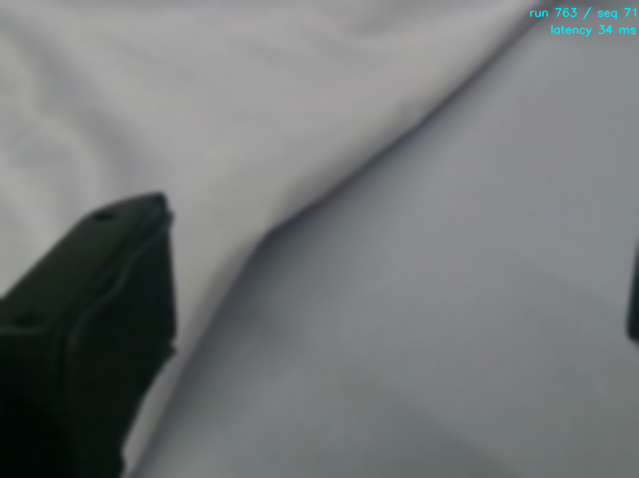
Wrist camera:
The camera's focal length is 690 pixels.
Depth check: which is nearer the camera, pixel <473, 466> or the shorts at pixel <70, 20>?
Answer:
pixel <473, 466>
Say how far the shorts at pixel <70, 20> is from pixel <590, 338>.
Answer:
roughly 18 centimeters
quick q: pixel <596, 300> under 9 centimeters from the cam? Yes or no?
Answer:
no
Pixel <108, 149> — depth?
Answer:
roughly 18 centimeters
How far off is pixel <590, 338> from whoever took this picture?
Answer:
roughly 15 centimeters
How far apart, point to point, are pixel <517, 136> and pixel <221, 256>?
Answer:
roughly 9 centimeters
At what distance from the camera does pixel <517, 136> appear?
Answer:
roughly 18 centimeters
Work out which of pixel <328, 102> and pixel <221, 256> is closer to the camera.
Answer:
pixel <221, 256>
